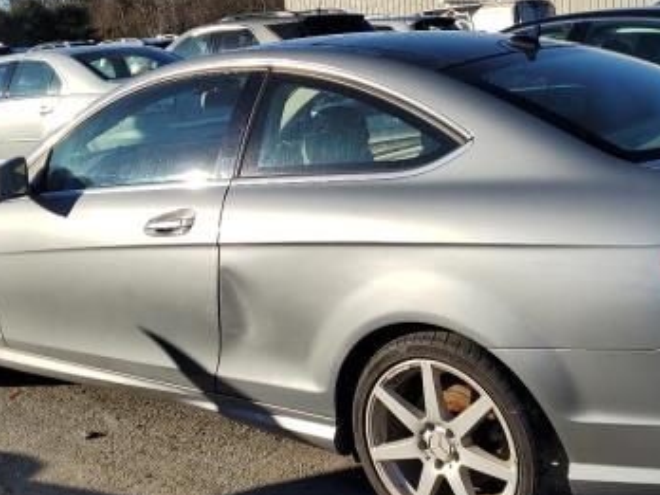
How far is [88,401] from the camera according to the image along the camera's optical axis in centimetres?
470

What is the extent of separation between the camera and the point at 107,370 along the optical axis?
403 centimetres

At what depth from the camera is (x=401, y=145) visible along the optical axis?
3.11 metres

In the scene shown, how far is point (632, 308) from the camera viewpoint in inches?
96.8

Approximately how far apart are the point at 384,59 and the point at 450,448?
1287 mm

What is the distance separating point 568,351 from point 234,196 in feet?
4.45

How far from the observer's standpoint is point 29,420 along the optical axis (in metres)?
4.50

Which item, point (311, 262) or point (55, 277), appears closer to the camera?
point (311, 262)

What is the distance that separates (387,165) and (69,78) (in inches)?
337

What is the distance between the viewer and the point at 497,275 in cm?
268

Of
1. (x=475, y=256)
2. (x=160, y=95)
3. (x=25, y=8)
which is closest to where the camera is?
(x=475, y=256)

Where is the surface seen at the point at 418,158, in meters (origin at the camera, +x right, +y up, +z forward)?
(0.27, 0.27, 3.05)

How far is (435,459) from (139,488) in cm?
126

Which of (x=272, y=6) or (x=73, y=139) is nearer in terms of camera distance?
(x=73, y=139)

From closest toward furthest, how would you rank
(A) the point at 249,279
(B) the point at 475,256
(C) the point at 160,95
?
(B) the point at 475,256 < (A) the point at 249,279 < (C) the point at 160,95

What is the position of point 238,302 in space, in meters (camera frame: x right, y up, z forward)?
(-0.31, -0.19, 3.39)

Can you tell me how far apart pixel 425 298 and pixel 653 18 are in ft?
16.7

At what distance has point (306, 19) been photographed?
11.9 m

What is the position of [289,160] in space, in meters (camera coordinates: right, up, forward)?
(-0.14, 0.29, 3.41)

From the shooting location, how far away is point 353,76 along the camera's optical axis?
330cm

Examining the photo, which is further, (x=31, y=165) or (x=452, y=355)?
(x=31, y=165)

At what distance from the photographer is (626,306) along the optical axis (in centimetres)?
247

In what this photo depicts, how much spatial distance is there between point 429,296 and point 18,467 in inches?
81.1
